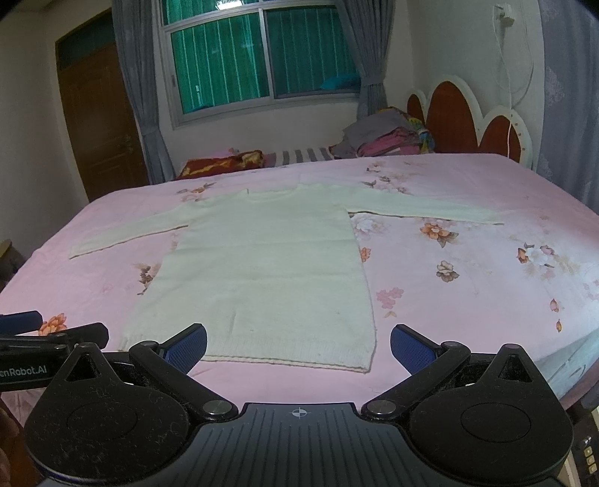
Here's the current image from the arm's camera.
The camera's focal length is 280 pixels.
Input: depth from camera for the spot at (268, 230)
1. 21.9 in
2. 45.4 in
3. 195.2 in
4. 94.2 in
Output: 1
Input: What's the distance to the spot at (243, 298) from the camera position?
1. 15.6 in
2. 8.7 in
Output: 1
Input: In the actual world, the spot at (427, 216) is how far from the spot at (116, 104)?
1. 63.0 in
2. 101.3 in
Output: 2
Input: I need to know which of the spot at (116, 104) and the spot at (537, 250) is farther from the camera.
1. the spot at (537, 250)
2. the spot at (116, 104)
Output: 2
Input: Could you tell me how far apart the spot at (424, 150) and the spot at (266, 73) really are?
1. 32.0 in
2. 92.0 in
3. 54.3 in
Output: 3
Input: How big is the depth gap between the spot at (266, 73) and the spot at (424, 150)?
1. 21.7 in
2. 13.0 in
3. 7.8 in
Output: 2
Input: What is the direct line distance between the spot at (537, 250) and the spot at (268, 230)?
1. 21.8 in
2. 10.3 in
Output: 1
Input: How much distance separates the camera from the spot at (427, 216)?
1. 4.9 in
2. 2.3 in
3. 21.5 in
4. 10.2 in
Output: 3
